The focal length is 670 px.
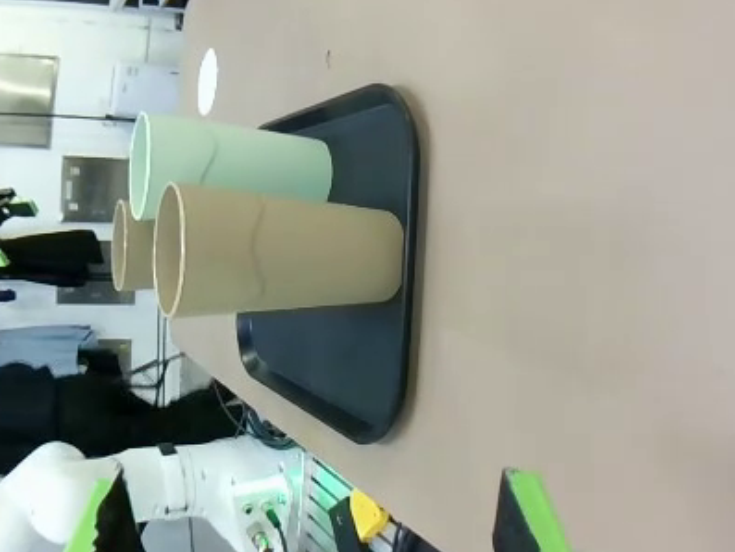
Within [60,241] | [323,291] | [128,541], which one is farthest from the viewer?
[60,241]

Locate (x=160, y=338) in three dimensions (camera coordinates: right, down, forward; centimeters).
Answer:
(-134.8, 40.1, 422.5)

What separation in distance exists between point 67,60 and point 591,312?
4286 mm

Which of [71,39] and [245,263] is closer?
[245,263]

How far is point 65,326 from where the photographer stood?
153.77 inches

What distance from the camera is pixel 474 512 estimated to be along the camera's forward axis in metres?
0.386

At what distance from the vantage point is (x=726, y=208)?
9.85 inches

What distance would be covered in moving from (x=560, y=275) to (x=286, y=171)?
0.269m

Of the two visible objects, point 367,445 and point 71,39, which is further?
point 71,39

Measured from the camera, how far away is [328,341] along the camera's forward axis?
0.556 meters

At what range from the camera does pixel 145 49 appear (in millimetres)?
4040

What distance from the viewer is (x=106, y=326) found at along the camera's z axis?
4.074m

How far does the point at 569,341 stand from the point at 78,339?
405.9 cm

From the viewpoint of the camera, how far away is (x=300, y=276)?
1.367 feet

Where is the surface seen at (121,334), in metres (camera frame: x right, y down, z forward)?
(-1.581, 0.370, 4.118)

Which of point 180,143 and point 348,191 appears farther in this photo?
point 348,191

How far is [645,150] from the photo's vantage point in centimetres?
28.8

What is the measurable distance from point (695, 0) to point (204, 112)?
0.774 meters

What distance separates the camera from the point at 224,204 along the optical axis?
392 mm

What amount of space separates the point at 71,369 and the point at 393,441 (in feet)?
12.641

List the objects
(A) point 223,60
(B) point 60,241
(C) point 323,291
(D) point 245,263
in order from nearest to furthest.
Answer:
(D) point 245,263 → (C) point 323,291 → (A) point 223,60 → (B) point 60,241

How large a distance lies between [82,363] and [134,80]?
184.5 cm

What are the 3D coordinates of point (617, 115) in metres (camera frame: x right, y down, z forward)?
(0.121, -0.077, 0.303)
